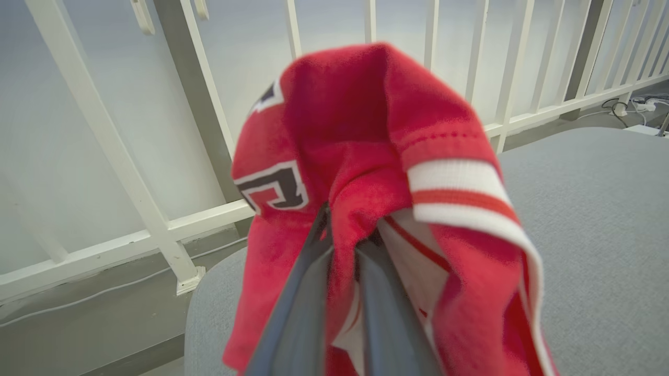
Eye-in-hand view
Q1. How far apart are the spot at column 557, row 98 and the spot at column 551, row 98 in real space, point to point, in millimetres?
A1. 29 mm.

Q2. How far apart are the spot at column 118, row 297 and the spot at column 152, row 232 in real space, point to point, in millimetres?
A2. 184 mm.

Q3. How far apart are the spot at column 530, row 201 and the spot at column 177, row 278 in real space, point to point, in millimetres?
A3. 726 mm.

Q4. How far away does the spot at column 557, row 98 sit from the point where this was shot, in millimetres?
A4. 1147 mm.

